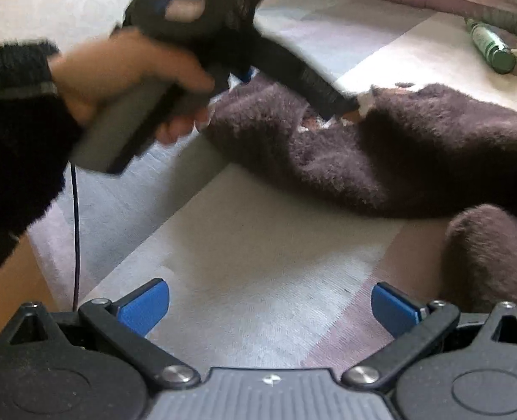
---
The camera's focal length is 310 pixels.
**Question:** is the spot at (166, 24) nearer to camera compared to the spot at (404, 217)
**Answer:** Yep

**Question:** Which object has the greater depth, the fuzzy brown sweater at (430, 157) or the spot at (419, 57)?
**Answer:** The spot at (419, 57)

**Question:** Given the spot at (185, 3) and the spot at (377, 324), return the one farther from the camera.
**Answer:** The spot at (377, 324)

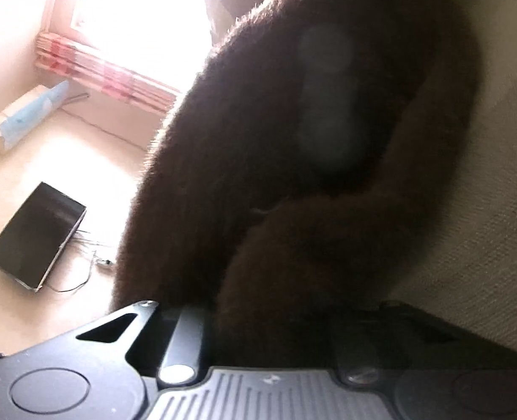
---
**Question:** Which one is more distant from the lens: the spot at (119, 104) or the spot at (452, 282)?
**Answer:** The spot at (119, 104)

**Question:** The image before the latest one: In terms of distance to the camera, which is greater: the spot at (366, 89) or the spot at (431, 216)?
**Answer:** The spot at (366, 89)

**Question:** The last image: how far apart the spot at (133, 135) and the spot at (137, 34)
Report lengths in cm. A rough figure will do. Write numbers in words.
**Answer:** Ninety-two centimetres

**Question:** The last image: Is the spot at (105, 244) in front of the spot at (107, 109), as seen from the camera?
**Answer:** Yep

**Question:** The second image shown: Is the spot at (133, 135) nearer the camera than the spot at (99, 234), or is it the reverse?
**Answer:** The spot at (99, 234)

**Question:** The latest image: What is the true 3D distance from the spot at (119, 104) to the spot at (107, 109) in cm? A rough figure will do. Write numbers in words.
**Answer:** Fifteen centimetres

